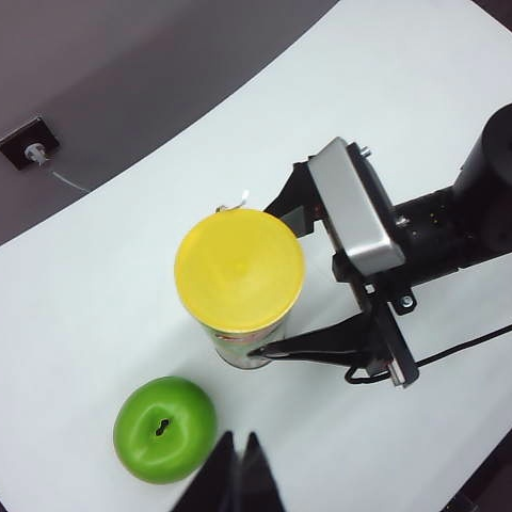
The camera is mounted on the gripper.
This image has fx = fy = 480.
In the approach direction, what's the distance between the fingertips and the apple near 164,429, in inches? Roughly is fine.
8 inches or so.
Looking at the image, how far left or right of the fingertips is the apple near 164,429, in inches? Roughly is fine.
Something like 3 inches to the left.
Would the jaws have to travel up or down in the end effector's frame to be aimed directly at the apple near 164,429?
The gripper should go down.
